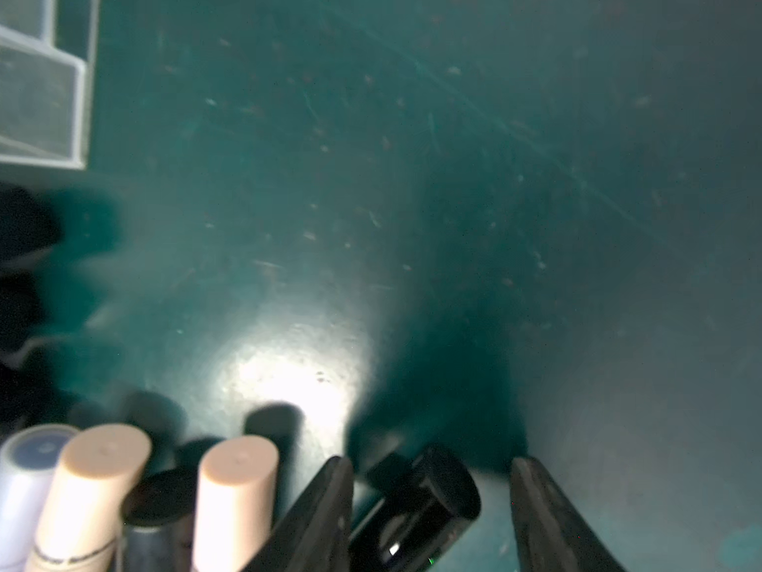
Q1. From the camera, which is not to the left of the other, the pink lipstick @ (232,502) or the black lipstick @ (416,512)? Answer in JSON.
A1. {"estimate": "the black lipstick"}

Q2. Someone named the side of the pink lipstick @ (232,502) that the black lipstick @ (416,512) is on and got it right. Which side did they name, left or right? Answer in JSON.
A2. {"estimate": "right"}

